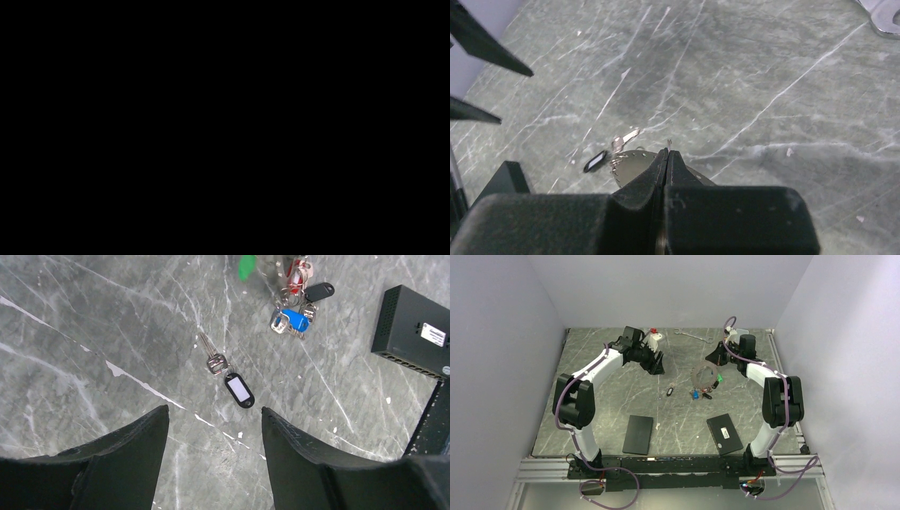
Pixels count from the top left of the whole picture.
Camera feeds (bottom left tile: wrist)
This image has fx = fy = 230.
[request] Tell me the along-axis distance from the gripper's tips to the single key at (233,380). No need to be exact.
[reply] 98 mm.
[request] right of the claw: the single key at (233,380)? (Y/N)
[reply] Y.
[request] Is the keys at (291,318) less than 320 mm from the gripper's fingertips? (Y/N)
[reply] Y.
